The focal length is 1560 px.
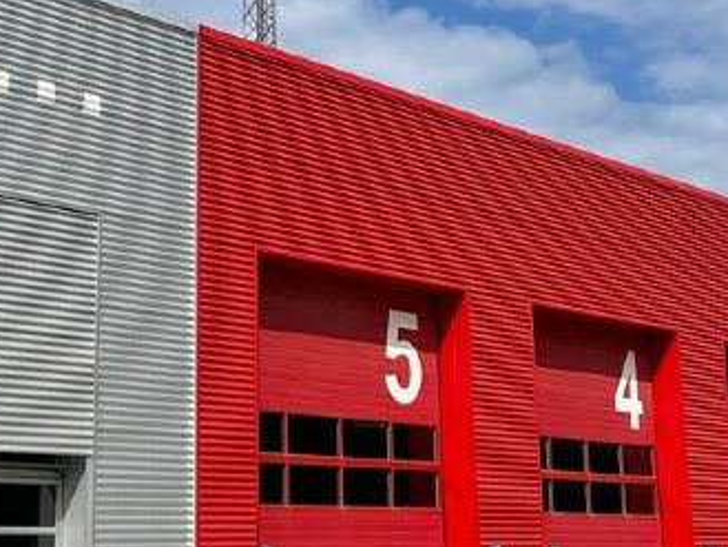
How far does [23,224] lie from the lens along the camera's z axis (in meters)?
15.8

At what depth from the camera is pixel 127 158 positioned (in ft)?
56.6

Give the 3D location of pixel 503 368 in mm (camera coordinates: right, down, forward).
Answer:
(1955, 1333, 22552)

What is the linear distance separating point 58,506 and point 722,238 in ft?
52.5

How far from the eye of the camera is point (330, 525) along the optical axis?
19793 mm

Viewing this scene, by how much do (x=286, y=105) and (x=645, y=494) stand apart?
10.0 meters

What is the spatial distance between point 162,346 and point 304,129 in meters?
3.98

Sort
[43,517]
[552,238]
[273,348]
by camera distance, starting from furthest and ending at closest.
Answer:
[552,238]
[273,348]
[43,517]

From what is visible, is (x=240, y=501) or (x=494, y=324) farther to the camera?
(x=494, y=324)

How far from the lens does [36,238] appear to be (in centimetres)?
1595

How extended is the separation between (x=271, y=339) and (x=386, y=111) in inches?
154

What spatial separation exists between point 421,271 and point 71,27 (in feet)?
21.7

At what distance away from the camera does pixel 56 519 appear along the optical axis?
16165mm

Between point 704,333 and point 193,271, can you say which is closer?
point 193,271

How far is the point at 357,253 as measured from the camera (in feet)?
66.8

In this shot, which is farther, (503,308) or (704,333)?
(704,333)

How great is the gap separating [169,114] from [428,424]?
6.25m

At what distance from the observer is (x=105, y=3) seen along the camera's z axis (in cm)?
1716

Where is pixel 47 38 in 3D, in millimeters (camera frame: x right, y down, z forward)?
(-3388, -2511, 16411)

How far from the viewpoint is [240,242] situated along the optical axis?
61.0ft

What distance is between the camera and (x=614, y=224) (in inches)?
1014

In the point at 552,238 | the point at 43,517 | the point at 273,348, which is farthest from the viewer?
the point at 552,238

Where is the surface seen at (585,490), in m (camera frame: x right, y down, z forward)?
(3.35, 3.29, 24.57)
